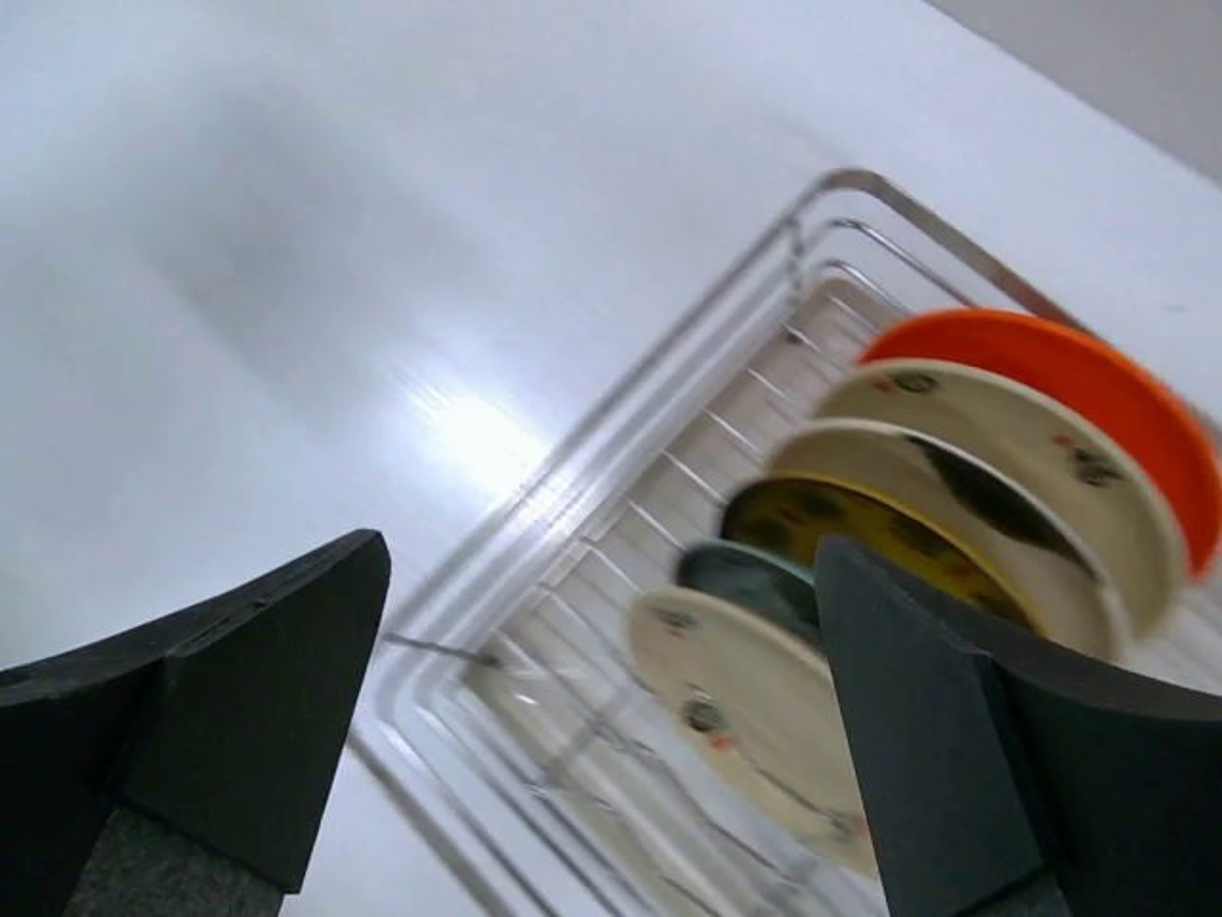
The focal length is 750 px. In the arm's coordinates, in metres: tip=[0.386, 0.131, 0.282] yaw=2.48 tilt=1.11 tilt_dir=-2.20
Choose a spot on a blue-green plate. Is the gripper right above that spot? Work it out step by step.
Blue-green plate: at (747, 574)
Going straight down, the gripper lands at: (636, 596)
Gap right in the picture: about 0.043 m
Gap up in the picture: about 0.007 m
Picture right, in the arm's axes = (cos(yaw), sin(yaw)) = (cos(2.48), sin(2.48)) = (-0.789, 0.614)
Picture up, in the arm's axes = (-sin(yaw), cos(yaw)) = (-0.614, -0.789)
Move = gap right * picture right + gap up * picture up = 0.043 * (-0.789, 0.614) + 0.007 * (-0.614, -0.789) = (-0.038, 0.021) m
New position = tip + move = (0.386, 0.131) + (-0.038, 0.021) = (0.348, 0.152) m
Distance to move = sqrt((-0.038)^2 + 0.021^2) = 0.043 m
Lined up (within 0.02 m)? 0.043 >= 0.02, so no
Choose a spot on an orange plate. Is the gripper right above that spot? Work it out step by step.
Orange plate: at (1068, 373)
Going straight down, the gripper lands at: (636, 596)
Gap right in the picture: about 0.145 m
Gap up in the picture: about 0.068 m
Picture right, in the arm's axes = (cos(yaw), sin(yaw)) = (cos(2.48), sin(2.48)) = (-0.789, 0.614)
Picture up, in the arm's axes = (-sin(yaw), cos(yaw)) = (-0.614, -0.789)
Move = gap right * picture right + gap up * picture up = 0.145 * (-0.789, 0.614) + 0.068 * (-0.614, -0.789) = (-0.156, 0.035) m
New position = tip + move = (0.386, 0.131) + (-0.156, 0.035) = (0.230, 0.166) m
Distance to move = sqrt((-0.156)^2 + 0.035^2) = 0.160 m
Lined up (within 0.02 m)? 0.160 >= 0.02, so no
